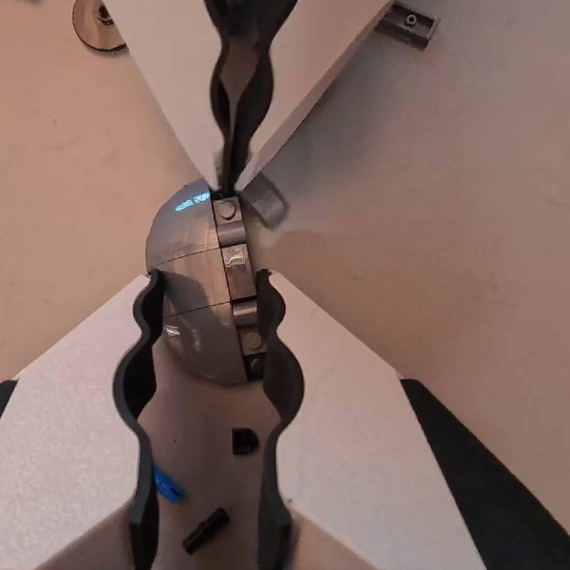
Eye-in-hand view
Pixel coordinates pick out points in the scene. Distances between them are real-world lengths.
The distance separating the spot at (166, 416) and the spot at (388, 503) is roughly 9.8 cm.
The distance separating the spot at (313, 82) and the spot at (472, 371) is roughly 9.5 cm.
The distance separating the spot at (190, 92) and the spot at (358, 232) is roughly 7.0 cm.
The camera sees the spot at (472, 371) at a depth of 16.0 cm.
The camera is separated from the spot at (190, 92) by 11.8 cm.
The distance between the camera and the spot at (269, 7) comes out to 11.6 cm.
